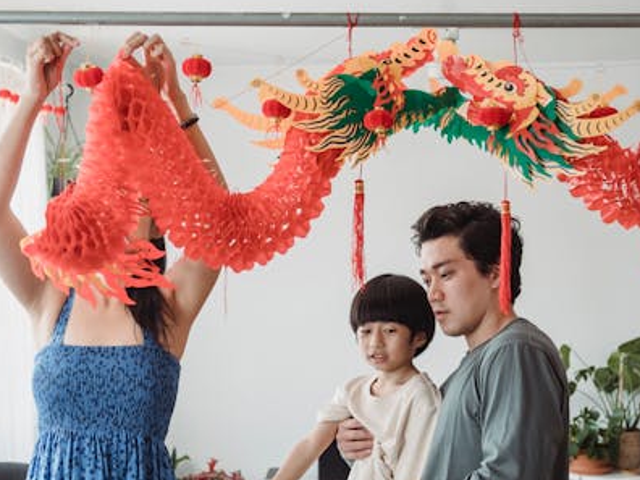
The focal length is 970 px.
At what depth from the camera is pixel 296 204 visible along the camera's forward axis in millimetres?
1762

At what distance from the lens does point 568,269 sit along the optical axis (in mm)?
5383

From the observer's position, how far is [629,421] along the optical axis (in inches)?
199

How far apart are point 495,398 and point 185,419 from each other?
12.7 feet

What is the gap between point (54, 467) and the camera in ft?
5.32

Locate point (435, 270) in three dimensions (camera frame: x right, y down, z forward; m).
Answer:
(0.22, 0.06, 1.85)

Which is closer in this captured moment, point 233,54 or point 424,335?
point 424,335

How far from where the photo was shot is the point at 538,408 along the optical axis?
166 cm

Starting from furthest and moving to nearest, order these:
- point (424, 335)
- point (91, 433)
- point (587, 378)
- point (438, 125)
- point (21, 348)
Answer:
point (587, 378), point (21, 348), point (424, 335), point (438, 125), point (91, 433)

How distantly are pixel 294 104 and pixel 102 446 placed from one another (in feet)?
2.29

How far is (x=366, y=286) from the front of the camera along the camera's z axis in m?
2.33

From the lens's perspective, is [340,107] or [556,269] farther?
[556,269]

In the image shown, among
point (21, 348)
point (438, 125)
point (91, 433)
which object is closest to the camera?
point (91, 433)

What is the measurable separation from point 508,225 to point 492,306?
0.16 metres

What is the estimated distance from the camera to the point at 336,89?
5.87 ft

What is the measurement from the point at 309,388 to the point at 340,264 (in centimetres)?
71

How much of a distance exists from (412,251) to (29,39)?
2252 millimetres

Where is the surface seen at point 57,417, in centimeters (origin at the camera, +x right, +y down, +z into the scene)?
(-45, 31, 164)

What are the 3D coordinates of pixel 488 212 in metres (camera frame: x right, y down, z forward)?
(0.32, -0.05, 1.86)

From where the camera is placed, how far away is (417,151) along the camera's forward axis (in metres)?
5.40

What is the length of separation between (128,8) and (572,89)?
9.07 feet

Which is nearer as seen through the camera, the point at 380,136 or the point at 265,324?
the point at 380,136

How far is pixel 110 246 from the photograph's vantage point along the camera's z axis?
151 centimetres
